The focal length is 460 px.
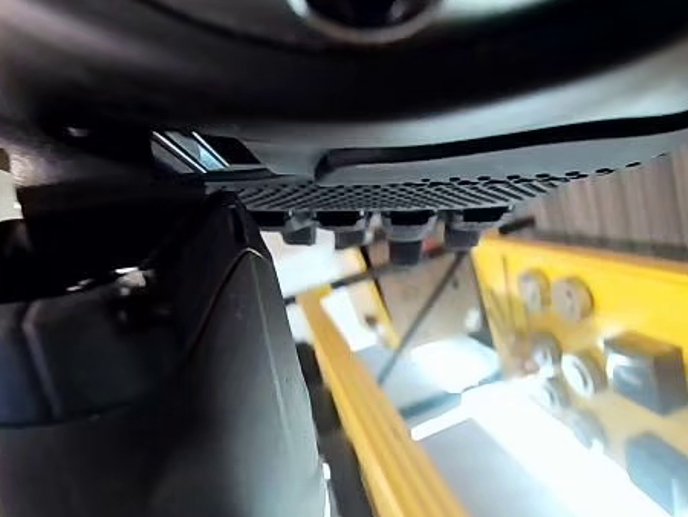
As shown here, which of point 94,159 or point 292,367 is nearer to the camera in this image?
point 94,159

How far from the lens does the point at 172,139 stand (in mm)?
66

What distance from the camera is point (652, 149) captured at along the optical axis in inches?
2.68

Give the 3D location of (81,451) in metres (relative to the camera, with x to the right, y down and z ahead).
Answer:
(-0.027, 0.020, 0.045)

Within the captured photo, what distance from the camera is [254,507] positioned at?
62 millimetres

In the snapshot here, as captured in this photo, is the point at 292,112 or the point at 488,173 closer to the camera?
the point at 292,112

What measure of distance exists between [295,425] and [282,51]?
0.201 ft

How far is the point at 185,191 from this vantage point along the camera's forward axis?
69 millimetres

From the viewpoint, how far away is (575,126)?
6.5 centimetres

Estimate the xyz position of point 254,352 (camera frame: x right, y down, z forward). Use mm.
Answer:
(-14, 14, 69)

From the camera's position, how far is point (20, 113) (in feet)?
0.20

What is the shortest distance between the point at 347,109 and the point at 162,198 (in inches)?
1.17

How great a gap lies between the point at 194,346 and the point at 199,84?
0.03 meters

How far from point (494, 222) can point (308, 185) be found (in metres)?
0.06

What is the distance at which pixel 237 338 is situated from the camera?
0.06 metres

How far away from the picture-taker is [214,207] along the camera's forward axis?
6.9 cm

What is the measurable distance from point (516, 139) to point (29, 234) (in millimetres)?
69

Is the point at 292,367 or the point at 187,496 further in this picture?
the point at 292,367

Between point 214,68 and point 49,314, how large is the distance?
0.103 ft

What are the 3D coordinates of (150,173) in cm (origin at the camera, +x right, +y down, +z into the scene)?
(-2.8, -1.2, 6.7)

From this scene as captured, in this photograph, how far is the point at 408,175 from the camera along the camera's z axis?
0.08 m
